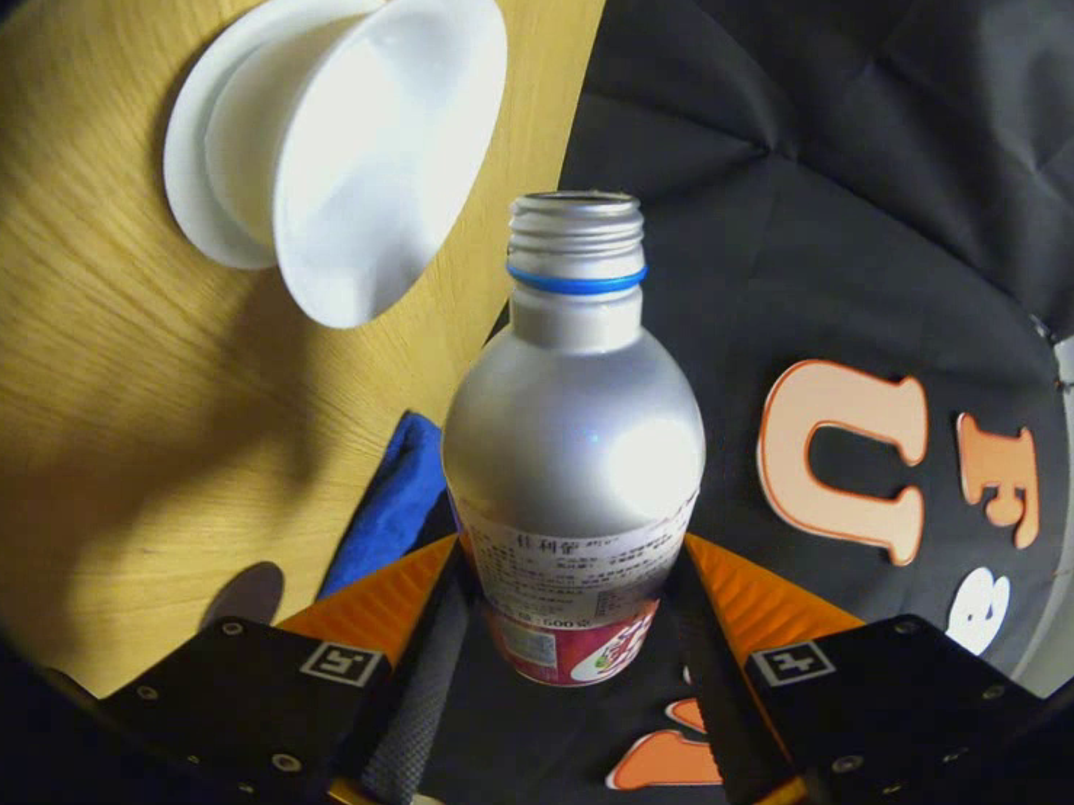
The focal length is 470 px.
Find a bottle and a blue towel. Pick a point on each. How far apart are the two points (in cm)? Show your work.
Bottle: at (571, 451), depth: about 8.1 cm
Blue towel: at (410, 483), depth: about 38.4 cm
Gap across the image: about 18.9 cm
Depth gap = 38.4 - 8.1 = 30.3 cm
Total distance = sqrt(gap across the image^2 + depth gap^2) = sqrt(18.9^2 + 30.3^2) = 35.7 cm
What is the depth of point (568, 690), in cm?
39.8
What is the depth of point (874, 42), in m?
0.55
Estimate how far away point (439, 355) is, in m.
0.45
